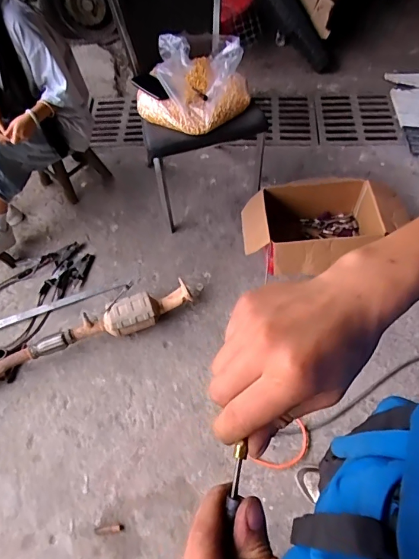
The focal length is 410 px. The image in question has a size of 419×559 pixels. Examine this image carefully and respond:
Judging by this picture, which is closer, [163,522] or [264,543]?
[264,543]

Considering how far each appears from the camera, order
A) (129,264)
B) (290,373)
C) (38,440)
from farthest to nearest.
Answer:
(129,264)
(38,440)
(290,373)

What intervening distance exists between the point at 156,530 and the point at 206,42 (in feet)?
5.60

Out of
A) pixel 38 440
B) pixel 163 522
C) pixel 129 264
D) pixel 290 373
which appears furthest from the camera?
pixel 129 264

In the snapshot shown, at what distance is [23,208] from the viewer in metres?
1.98

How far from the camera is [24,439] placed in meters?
1.44

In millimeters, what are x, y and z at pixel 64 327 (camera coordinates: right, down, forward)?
(-585, 193, 1676)

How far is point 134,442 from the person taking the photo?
1409 millimetres

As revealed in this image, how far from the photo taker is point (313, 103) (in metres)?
2.25

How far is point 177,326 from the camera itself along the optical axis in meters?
1.63

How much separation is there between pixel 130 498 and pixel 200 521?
1.22 metres

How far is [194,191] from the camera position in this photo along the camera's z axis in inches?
76.74

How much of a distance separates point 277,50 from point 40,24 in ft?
5.07

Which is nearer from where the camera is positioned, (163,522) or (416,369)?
(163,522)

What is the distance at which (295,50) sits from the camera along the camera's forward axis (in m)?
2.42

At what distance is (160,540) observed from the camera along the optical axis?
125.6 centimetres

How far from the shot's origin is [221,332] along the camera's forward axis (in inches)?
65.13

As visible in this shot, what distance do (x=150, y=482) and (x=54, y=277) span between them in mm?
884

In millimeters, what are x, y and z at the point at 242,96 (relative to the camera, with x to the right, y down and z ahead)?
(118, -665, 1484)

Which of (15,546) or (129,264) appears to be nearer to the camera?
(15,546)

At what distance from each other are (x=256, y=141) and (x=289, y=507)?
1.62 meters

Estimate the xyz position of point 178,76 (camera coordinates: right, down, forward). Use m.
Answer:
(-0.108, -0.694, 1.397)

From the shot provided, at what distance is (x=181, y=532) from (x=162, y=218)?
3.979 ft
